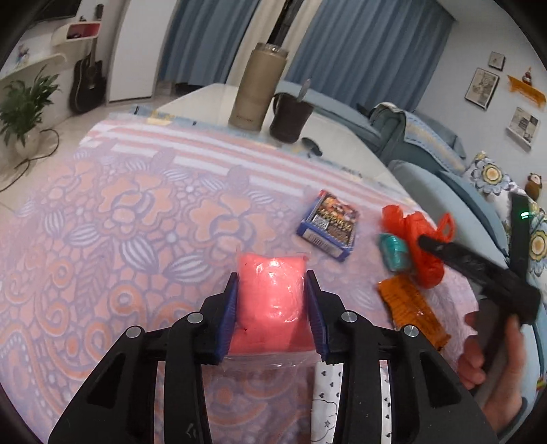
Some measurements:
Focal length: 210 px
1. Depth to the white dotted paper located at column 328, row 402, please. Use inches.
About 4 in
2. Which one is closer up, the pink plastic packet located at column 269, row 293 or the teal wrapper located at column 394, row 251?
The pink plastic packet
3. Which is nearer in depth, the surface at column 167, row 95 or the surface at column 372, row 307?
The surface at column 372, row 307
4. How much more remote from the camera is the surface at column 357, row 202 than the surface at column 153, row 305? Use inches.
About 8 in
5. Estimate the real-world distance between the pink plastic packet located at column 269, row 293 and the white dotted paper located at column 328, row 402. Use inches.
About 3 in
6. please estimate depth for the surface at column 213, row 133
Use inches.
About 13 in
